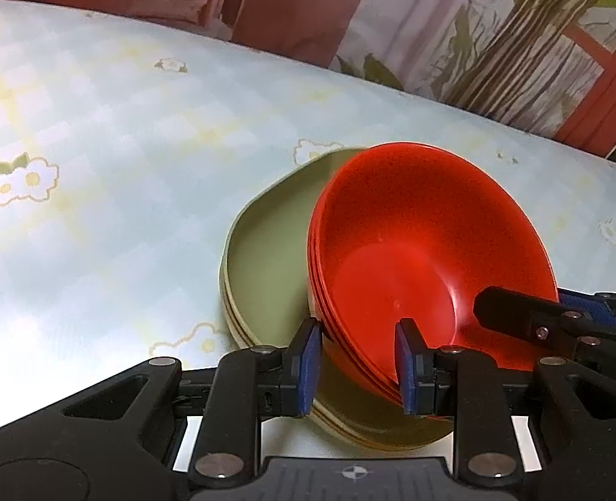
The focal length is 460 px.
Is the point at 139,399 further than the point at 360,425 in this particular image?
No

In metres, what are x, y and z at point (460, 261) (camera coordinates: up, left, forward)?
(-0.006, -0.073, 0.215)

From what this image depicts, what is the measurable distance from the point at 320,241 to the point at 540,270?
0.11 m

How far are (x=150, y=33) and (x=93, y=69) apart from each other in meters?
0.07

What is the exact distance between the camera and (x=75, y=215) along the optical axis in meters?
0.24

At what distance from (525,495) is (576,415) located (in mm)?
22

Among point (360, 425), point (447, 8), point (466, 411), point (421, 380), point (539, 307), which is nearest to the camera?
point (466, 411)

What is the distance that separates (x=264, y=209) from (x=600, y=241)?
344mm

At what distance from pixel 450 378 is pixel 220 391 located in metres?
0.05

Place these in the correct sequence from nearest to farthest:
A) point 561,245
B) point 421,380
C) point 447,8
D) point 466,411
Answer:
point 466,411
point 421,380
point 561,245
point 447,8

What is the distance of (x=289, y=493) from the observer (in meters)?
0.06

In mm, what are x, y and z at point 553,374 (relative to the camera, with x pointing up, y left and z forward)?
(-27, -50, 85)

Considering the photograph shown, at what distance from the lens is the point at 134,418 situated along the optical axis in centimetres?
7.4

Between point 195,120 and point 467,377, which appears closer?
point 467,377

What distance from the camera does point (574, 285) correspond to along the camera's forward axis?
1.113 feet

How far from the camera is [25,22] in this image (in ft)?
1.01

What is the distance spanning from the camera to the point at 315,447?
0.699ft

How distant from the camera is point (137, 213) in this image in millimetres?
254

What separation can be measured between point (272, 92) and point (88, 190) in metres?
0.17

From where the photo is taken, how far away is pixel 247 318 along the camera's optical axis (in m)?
0.20

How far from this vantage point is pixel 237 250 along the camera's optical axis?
0.21m

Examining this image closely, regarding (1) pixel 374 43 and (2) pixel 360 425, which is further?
(1) pixel 374 43

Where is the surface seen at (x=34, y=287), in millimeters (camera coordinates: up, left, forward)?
(-21, 142, 210)
